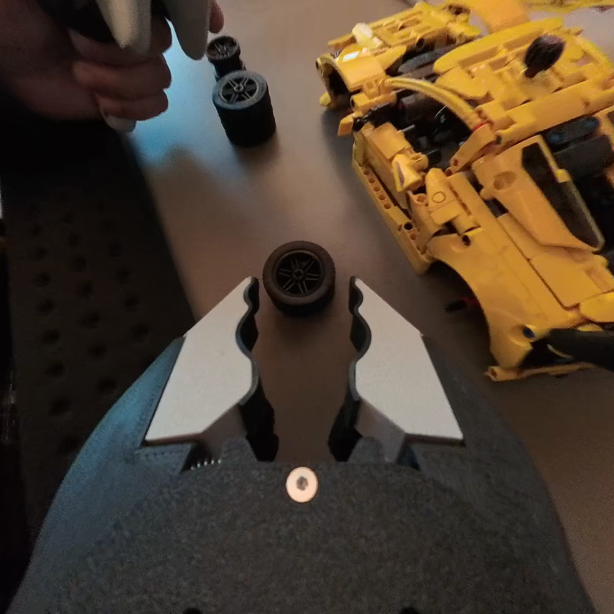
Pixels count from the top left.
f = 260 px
Operator: What's the depth to the spot at pixel (437, 243)?
Robot: Approx. 0.135m.
Operator: The black wheel at (298, 278) closer than 0.3m to the lens?
Robot: Yes.
Operator: How far is the dark table at (232, 206) from me, looking through this camera?
Robot: Approx. 0.198m.
